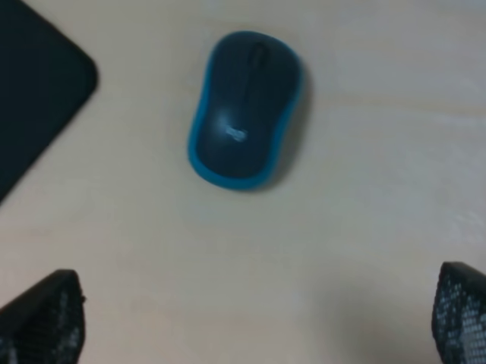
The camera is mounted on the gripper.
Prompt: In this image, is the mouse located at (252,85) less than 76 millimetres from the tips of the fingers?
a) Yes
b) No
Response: b) No

